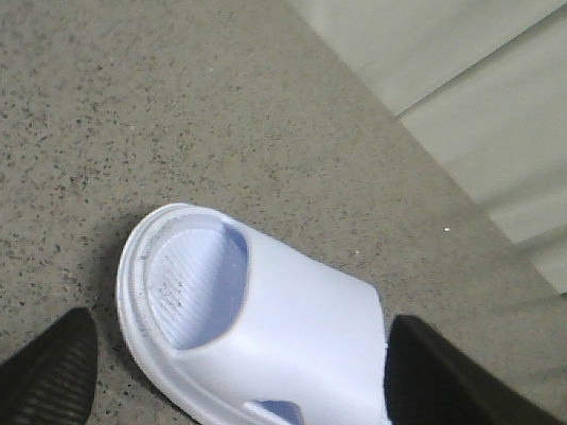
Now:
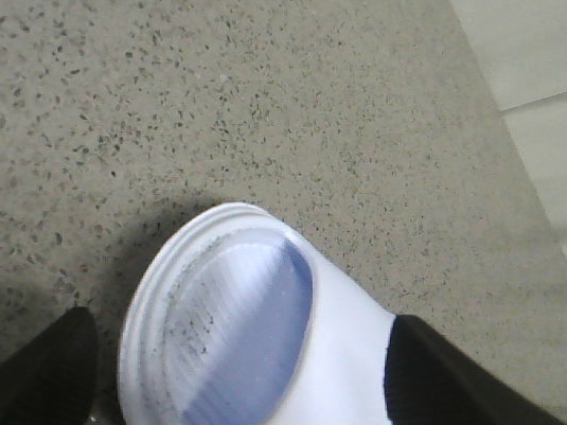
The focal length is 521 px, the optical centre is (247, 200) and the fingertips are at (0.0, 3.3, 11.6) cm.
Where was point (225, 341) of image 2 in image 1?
[194, 299]
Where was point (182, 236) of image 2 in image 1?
[143, 224]
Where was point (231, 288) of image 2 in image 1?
[190, 261]
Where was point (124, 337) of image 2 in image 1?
[117, 294]
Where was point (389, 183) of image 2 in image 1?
[307, 183]
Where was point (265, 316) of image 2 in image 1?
[223, 282]
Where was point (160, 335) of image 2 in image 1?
[142, 284]
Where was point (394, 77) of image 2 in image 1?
[291, 105]
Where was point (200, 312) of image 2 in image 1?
[170, 277]
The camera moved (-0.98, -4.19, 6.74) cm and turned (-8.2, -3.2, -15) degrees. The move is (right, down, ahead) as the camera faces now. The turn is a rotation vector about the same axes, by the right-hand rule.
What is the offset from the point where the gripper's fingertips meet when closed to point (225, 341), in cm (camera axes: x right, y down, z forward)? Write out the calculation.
Match in image 1: (194, 299)
Lens distortion: small
Corrected for the turn = (194, 299) rotated by (8.2, 3.2, 15) degrees = (210, 211)
Parallax in y = 211 - 341 = -130 px
Pixels from centre = 211 - 200 = 11 px
Depth = (focal length * move down - pixels from centre * move ahead) / parallax = (521 * (-4.19) - 11 * 6.74) / (-130) = (-2182.99 - 74.14) / (-130) = -2257.13 / (-130) = 17.4 cm
Right of the camera = (x - centre x) * depth / focal length = (225 - 247) * 17.4 / 521 = -0.7 cm
Down from the camera = (y - centre y) * depth / focal length = (341 - 200) * 17.4 / 521 = 4.7 cm
Offset = (right, down, depth) - fingertips = (-0.7, 4.7, 17.4) - (0.0, 3.3, 11.6) = (-0.7, 1.4, 5.8) cm
Between the fingers? no
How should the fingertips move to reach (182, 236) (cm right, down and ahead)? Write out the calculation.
Match in image 1: (143, 224)
Lens distortion: small
Corrected for the turn = (143, 224) rotated by (8.2, 3.2, 15) degrees = (179, 126)
Parallax in y = 126 - 236 = -110 px
Pixels from centre = 126 - 200 = -74 px
Depth = (focal length * move down - pixels from centre * move ahead) / parallax = (521 * (-4.19) - (-74) * 6.74) / (-110) = (-2182.99 - (-498.76)) / (-110) = -1684.23 / (-110) = 15.3 cm
Right of the camera = (x - centre x) * depth / focal length = (182 - 247) * 15.3 / 521 = -1.9 cm
Down from the camera = (y - centre y) * depth / focal length = (236 - 200) * 15.3 / 521 = 1.1 cm
Offset = (right, down, depth) - fingertips = (-1.9, 1.1, 15.3) - (0.0, 3.3, 11.6) = (-1.9, -2.2, 3.7) cm
Between the fingers? no
